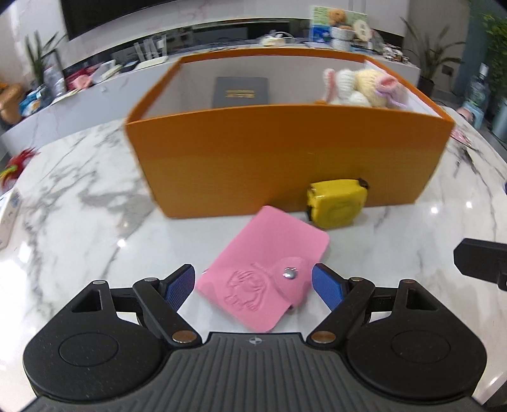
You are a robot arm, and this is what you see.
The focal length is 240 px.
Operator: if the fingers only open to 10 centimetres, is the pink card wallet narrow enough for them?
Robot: yes
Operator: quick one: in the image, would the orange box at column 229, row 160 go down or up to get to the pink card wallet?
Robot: down
